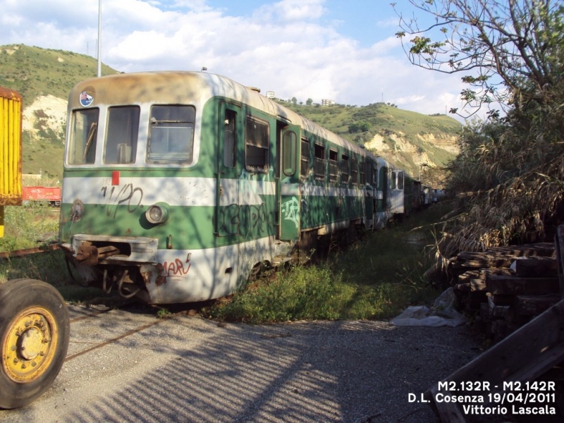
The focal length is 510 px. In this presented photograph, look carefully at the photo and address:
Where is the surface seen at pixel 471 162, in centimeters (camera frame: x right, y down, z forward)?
(418, -108, 1115)

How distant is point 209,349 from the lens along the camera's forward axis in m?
5.45

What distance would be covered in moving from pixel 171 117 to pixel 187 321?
103 inches

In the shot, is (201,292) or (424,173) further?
(424,173)

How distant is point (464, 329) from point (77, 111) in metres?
5.74

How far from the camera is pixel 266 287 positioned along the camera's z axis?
24.7 feet

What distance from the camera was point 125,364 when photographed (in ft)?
16.4

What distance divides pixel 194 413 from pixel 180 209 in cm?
273

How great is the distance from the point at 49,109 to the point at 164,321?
213ft

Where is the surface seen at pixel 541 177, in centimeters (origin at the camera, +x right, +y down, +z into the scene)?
(423, -56, 825)

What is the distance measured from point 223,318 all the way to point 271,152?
2.78 meters

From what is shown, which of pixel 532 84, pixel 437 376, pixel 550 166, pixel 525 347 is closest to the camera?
pixel 525 347

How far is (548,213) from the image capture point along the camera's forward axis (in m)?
8.32

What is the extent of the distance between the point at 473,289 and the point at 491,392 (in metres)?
2.60

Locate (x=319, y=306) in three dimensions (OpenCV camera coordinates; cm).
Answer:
(53, 133, 709)

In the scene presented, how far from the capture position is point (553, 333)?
3.35 metres

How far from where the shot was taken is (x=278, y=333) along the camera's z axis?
6.07 m

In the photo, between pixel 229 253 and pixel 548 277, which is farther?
pixel 229 253

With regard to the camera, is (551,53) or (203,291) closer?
(203,291)

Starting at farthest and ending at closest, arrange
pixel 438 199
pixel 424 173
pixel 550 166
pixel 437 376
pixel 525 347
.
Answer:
pixel 424 173
pixel 438 199
pixel 550 166
pixel 437 376
pixel 525 347

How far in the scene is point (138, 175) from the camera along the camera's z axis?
20.5ft

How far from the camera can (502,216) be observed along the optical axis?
8.08 metres

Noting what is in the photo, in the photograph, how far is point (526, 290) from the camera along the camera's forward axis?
4734 millimetres
